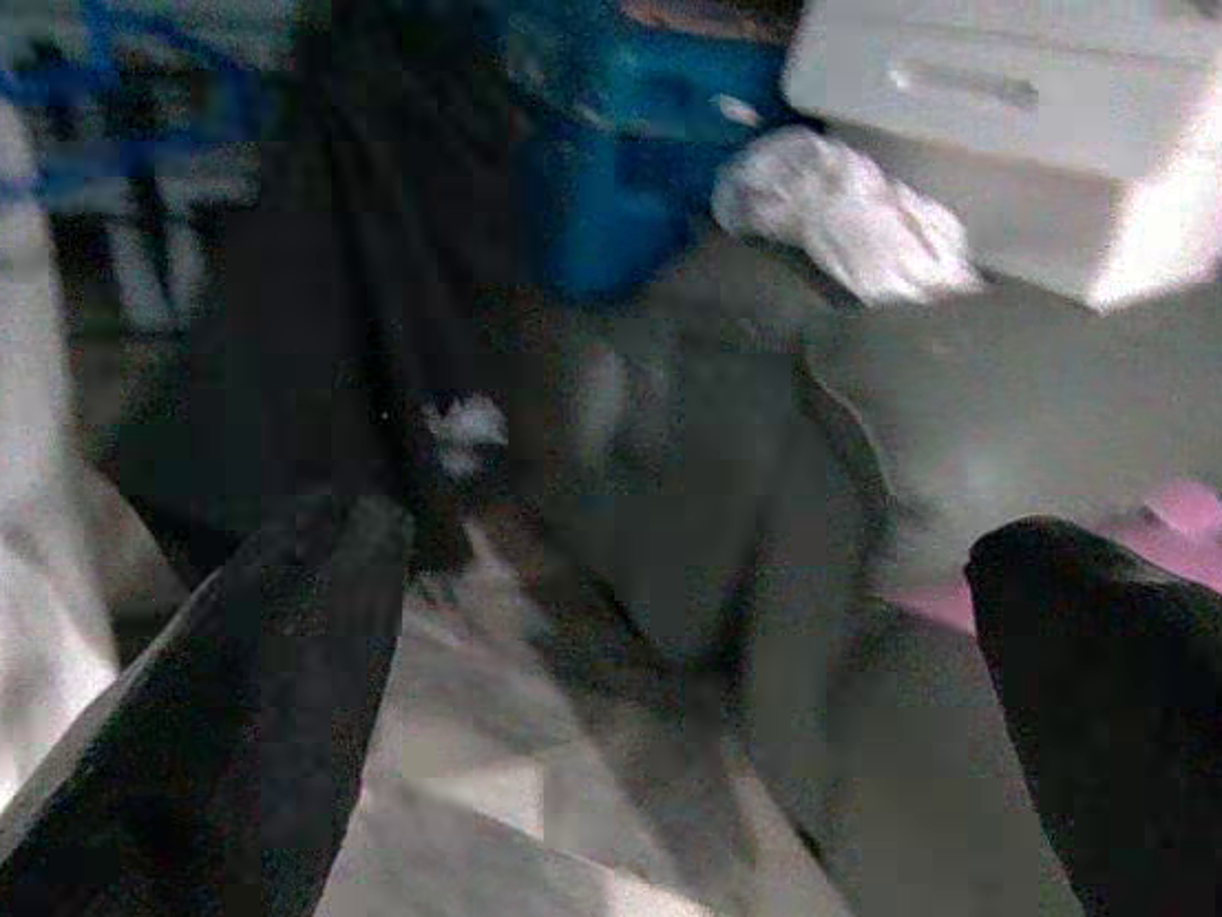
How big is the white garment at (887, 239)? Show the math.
Real size ≈ 25.9 cm
Edges: (733, 161), (979, 286)
Apparent size = sqrt((979 - 733)^2 + (286 - 161)^2) = 276 px
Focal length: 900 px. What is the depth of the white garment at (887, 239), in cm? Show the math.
Distance from the camera = focal length * real size / apparent size = 900 * 25.9 / 276 = 84.5 cm
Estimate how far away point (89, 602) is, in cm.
71.8
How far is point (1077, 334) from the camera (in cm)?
74.7
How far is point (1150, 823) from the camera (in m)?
0.073
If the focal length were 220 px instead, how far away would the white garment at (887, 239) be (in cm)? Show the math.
Distance from the camera = focal length * real size / apparent size = 220 * 25.9 / 276 = 20.6 cm
